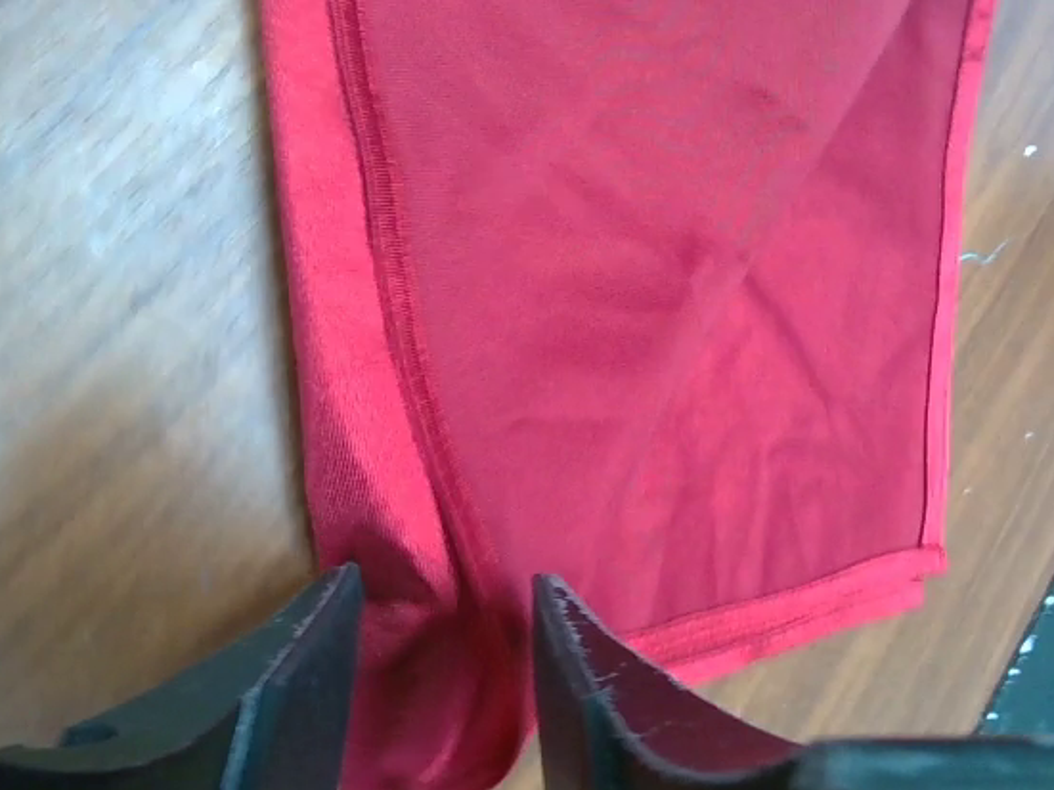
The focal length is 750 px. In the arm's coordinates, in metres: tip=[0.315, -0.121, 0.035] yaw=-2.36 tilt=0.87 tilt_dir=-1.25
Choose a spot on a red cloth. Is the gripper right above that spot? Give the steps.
Red cloth: pixel (622, 253)
Going straight down, the gripper lands at: (423, 577)
Gap right in the image ≈ 0.058 m
Gap up in the image ≈ 0.074 m
Image right, in the arm's axes = (cos(yaw), sin(yaw)) = (cos(-2.36), sin(-2.36)) = (-0.710, -0.704)
Image up, in the arm's axes = (-sin(yaw), cos(yaw)) = (0.704, -0.710)
Move = gap right · image right + gap up · image up = 0.058 · (-0.710, -0.704) + 0.074 · (0.704, -0.710) = (0.011, -0.093) m
New position = tip + move = (0.315, -0.121) + (0.011, -0.093) = (0.326, -0.214) m
Length of the move = √(0.011² + (-0.093)²) = 0.094 m
Lined up (within 0.02 m)? 0.094 ≥ 0.02, so no
